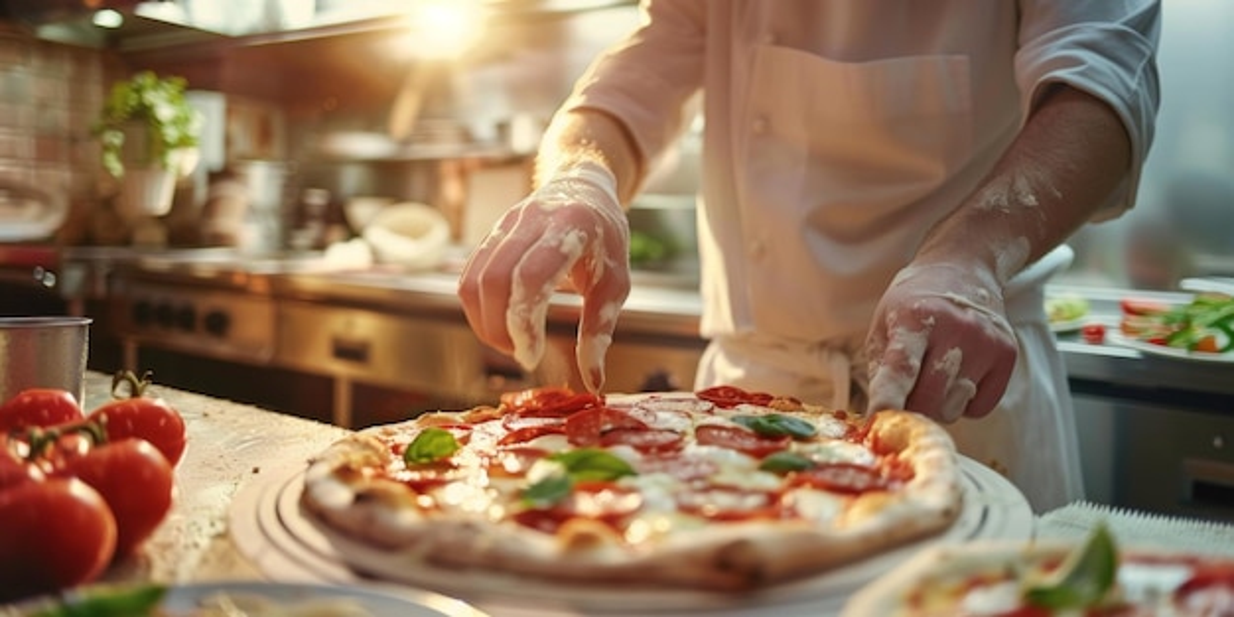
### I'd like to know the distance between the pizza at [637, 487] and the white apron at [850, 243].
Roughly 18.9 in.

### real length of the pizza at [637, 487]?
Roughly 13.3 in.

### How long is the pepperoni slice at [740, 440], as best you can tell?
Roughly 2.1 in.

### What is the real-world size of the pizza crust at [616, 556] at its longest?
Roughly 11.6 in.

